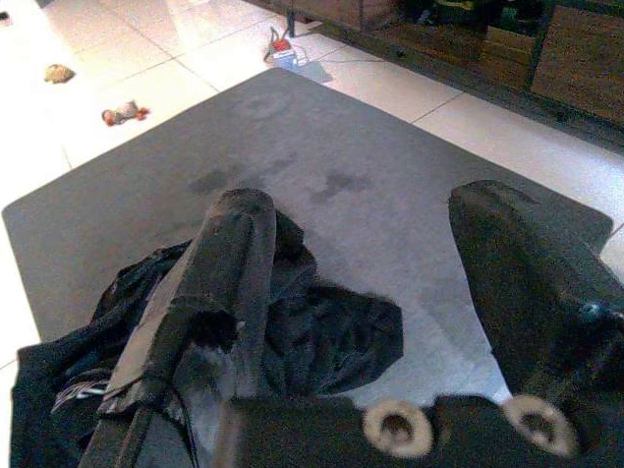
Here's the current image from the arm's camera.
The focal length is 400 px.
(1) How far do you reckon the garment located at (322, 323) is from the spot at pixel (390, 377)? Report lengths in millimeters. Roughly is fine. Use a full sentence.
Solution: The distance separating the garment located at (322, 323) and the spot at pixel (390, 377) is roughly 64 mm.
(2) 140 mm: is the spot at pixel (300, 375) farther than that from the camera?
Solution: Yes
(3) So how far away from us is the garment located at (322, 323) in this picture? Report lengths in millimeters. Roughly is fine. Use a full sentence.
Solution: The z-distance from the camera to the garment located at (322, 323) is 305 mm.
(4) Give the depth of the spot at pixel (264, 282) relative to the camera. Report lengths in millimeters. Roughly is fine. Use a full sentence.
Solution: The distance between the lens and the spot at pixel (264, 282) is 78 mm.
